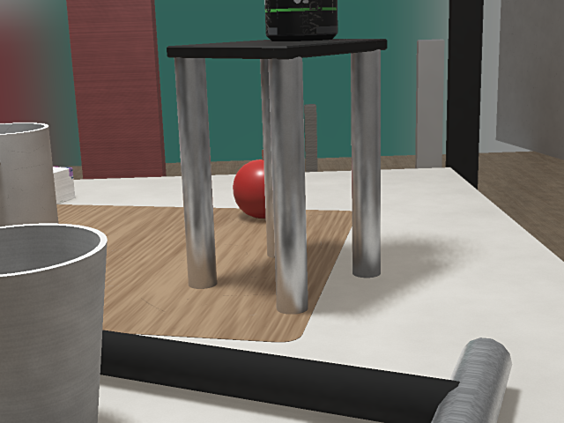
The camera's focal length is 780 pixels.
Prompt: The point at <330, 8> and the point at <277, 7>: distance?
[1] 0.179 metres
[2] 0.387 metres
[3] 0.083 metres
[4] 0.038 metres
Response: [4] 0.038 metres

Prompt: I want to know how far the point at <92, 262> is from the point at <34, 200>.
[1] 0.303 metres
[2] 0.137 metres
[3] 0.204 metres
[4] 0.450 metres
Response: [1] 0.303 metres

Prompt: Is the distance from the camera to the point at <92, 262> greater than the distance to the point at <50, 255>?
[1] Yes
[2] No
Response: [2] No

Prompt: How far off is the point at <26, 128> from whoever took this picture?
[1] 5.820 metres
[2] 0.659 metres
[3] 1.362 metres
[4] 2.815 metres
Response: [2] 0.659 metres

